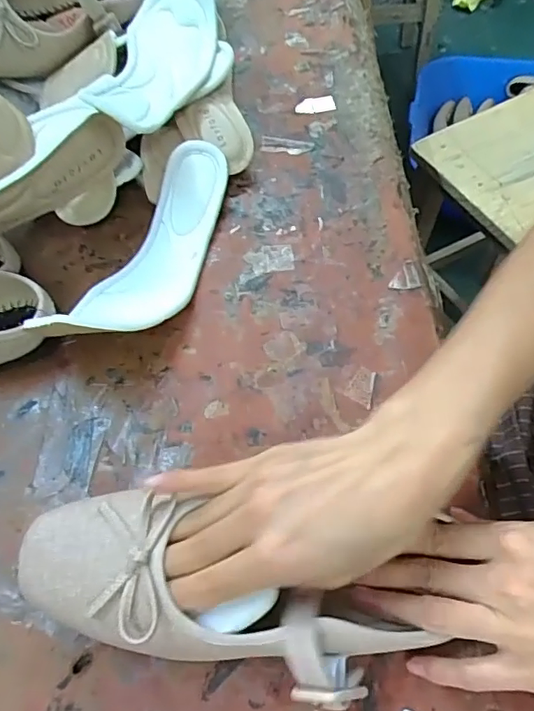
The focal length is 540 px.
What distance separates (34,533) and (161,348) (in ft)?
0.507

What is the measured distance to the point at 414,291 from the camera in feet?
1.326

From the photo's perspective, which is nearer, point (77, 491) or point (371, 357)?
point (77, 491)

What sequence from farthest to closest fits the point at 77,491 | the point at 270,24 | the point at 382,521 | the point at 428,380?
the point at 270,24 > the point at 77,491 > the point at 428,380 > the point at 382,521

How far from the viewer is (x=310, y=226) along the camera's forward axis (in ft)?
1.475

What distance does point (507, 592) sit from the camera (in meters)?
0.249

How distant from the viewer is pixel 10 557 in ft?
1.077

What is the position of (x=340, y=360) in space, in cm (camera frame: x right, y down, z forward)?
(5.3, 0.4, 38.3)

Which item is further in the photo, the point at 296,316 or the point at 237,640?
the point at 296,316

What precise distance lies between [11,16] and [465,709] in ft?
2.064

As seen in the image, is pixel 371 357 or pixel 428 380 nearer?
pixel 428 380

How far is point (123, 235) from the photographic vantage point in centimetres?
45.4

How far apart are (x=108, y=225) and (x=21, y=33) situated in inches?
8.09

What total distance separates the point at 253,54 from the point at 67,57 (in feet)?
0.623

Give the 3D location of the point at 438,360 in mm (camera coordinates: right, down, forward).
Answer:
(90, 2, 280)

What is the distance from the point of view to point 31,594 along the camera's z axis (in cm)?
27.4

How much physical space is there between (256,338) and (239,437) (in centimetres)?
7.8

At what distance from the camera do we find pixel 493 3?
179.7 centimetres

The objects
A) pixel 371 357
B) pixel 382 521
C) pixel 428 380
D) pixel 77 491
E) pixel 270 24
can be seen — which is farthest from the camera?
pixel 270 24

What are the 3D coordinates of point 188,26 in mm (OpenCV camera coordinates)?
(-73, -305, 497)

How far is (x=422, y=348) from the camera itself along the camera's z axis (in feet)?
1.256

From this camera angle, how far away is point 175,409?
14.51 inches

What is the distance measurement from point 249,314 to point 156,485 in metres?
0.168
